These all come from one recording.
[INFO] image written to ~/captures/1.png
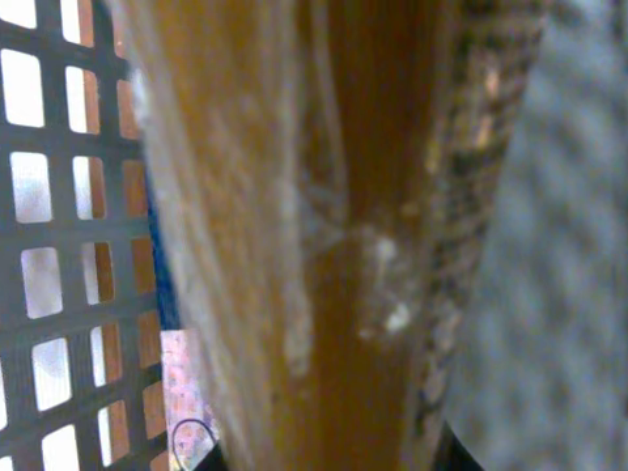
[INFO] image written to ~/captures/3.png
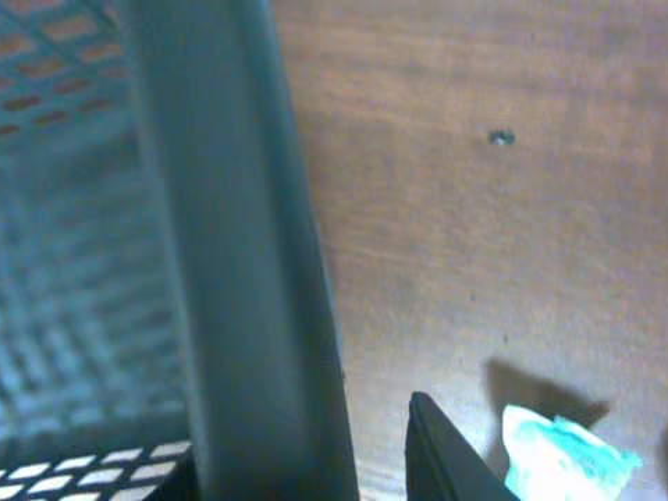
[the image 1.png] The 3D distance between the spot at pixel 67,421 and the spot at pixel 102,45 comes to 0.157 m.
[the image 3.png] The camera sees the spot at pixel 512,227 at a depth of 0.312 m.
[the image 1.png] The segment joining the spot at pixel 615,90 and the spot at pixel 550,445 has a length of 0.158 m.
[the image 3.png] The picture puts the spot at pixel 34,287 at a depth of 0.360 m.
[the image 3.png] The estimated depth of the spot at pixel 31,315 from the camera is 0.363 m.
